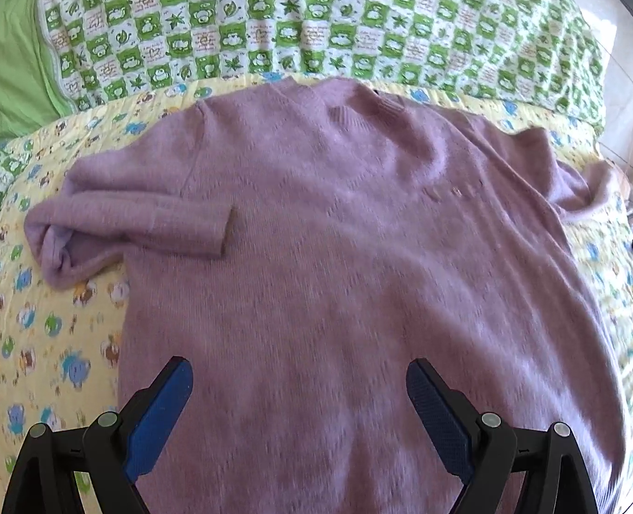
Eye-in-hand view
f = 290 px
**Question:** how far away is the point at [297, 326] from the camera in this shot
**Answer:** approx. 0.195 meters

**Question:** How far does the point at [187, 64] sit from the point at [242, 175]?
**Answer:** approx. 0.285 meters

**Question:** The point at [467, 87] or the point at [187, 64], which one's closer?
**Answer:** the point at [187, 64]

